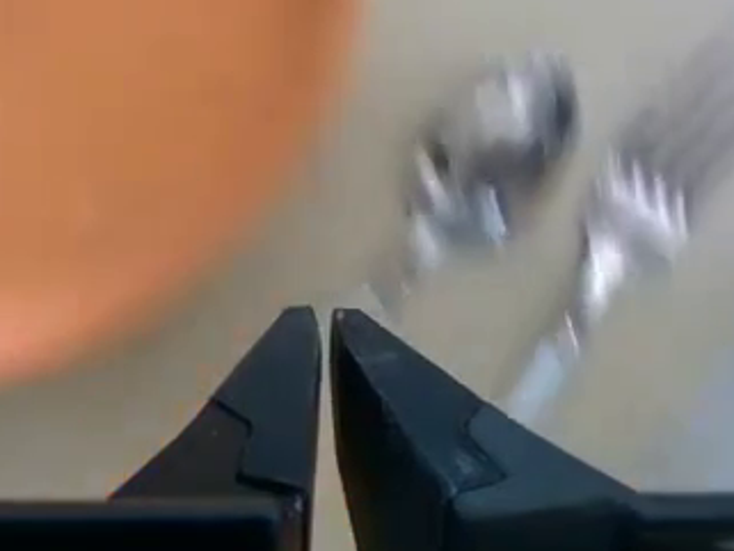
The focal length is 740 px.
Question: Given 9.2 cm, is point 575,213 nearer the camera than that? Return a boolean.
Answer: false

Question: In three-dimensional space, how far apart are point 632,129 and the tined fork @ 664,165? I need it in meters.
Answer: I get 0.014 m.

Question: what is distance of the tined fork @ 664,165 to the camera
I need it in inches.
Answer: It's roughly 8.9 in from the lens.

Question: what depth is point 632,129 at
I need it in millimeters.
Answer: Approximately 225 mm.

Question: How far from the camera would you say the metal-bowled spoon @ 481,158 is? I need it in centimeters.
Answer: It's about 21.8 cm away.

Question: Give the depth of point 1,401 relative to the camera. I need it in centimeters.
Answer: About 20.6 cm.

